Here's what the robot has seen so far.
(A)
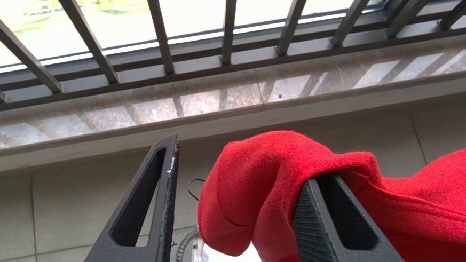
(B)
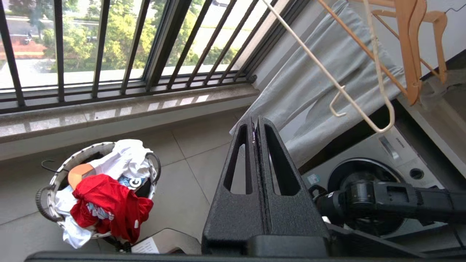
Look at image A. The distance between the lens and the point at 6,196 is 103.9 centimeters.
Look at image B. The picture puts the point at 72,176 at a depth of 89.8 centimeters.
